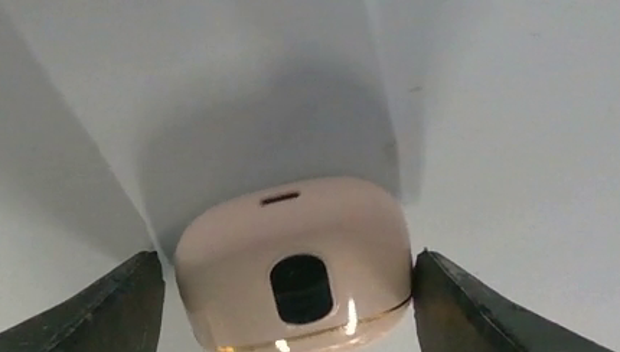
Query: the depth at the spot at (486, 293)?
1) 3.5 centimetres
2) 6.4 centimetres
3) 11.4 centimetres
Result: 3) 11.4 centimetres
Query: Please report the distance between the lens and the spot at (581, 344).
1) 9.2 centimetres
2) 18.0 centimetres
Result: 1) 9.2 centimetres
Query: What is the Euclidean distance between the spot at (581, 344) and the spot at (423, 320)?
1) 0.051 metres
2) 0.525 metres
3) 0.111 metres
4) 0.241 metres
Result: 1) 0.051 metres
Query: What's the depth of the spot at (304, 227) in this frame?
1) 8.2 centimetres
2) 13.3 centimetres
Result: 2) 13.3 centimetres
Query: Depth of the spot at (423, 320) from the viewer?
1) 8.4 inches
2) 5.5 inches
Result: 2) 5.5 inches
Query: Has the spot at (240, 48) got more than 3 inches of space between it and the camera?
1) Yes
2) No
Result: 1) Yes
